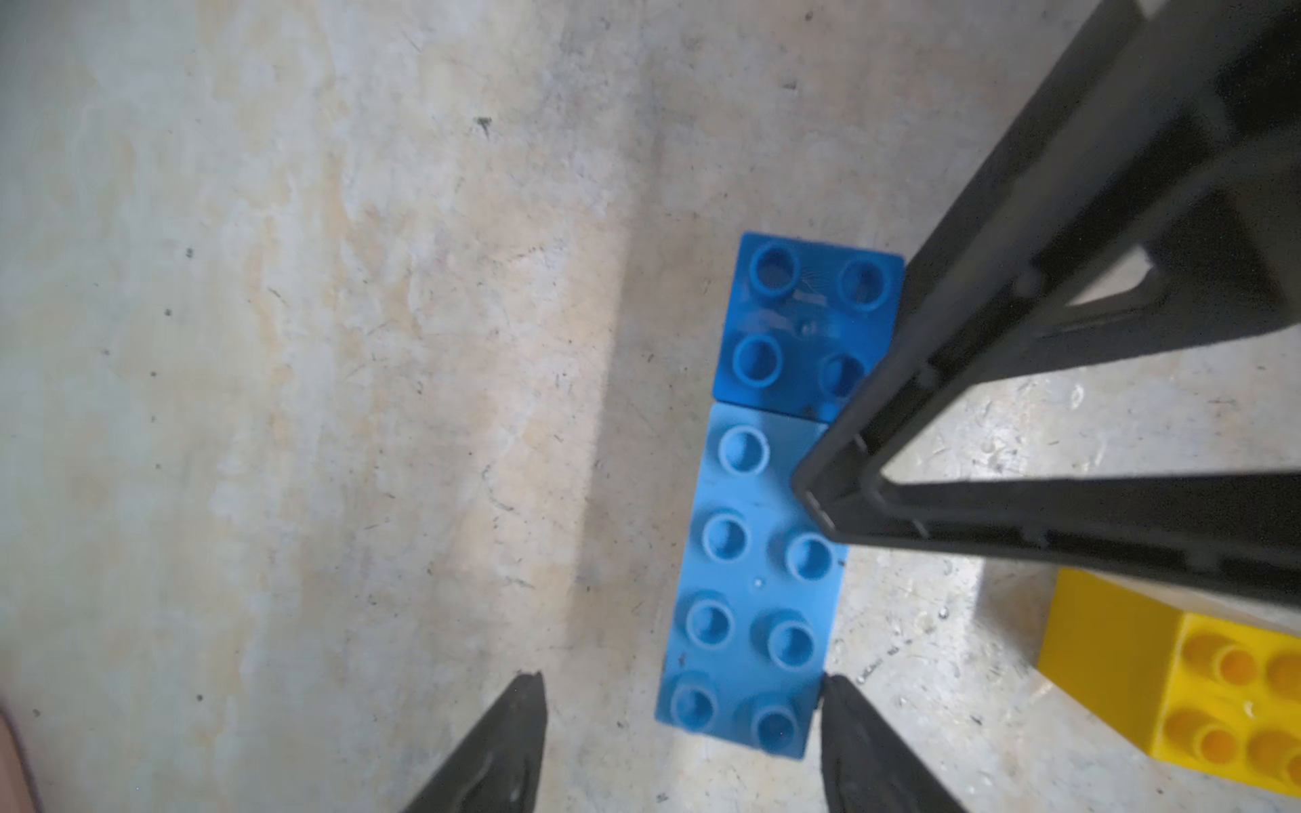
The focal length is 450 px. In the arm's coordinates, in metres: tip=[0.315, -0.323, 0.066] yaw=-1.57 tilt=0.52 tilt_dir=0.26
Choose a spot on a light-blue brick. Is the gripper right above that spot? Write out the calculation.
Light-blue brick: pixel (753, 599)
Where the gripper would land: (667, 687)
Gap right in the picture ~ 0.018 m
Gap up in the picture ~ 0.019 m
Picture right, in the arm's axes = (cos(yaw), sin(yaw)) = (cos(-1.57), sin(-1.57)) = (0.001, -1.000)
Picture up, in the arm's axes = (-sin(yaw), cos(yaw)) = (1.000, 0.001)
Move = gap right * picture right + gap up * picture up = 0.018 * (0.001, -1.000) + 0.019 * (1.000, 0.001) = (0.019, -0.018) m
New position = tip + move = (0.315, -0.323) + (0.019, -0.018) = (0.334, -0.341) m
Distance to move = sqrt(0.019**2 + (-0.018)**2) = 0.026 m
Lined up (within 0.02 m)? 0.026 >= 0.02, so no
